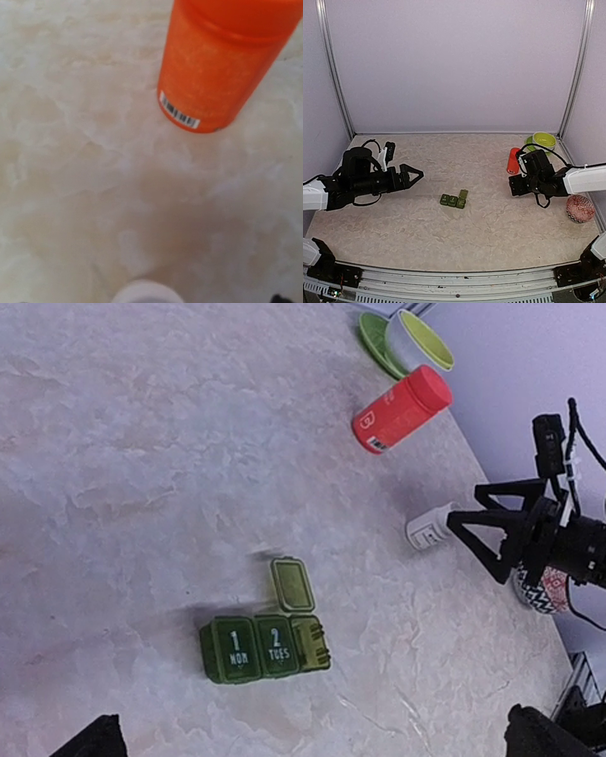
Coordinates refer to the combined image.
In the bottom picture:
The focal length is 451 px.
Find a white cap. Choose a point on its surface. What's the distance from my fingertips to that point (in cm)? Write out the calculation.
Where the fingertips would meet: pixel (316, 741), depth ≈ 9.4 cm
White cap: pixel (427, 528), depth ≈ 45.1 cm
Forward = object depth - fingertip depth = 45.1 - 9.4 = 35.7 cm
Right of the fingertips ≈ 11.7 cm
Down from the fingertips ≈ -4.2 cm
Straight-line distance = √(forward² + right² + down²) = √(35.7² + 11.7² + (-4.2)²) = 37.8 cm
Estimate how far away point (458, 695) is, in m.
0.409
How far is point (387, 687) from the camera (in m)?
0.354
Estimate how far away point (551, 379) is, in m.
0.680
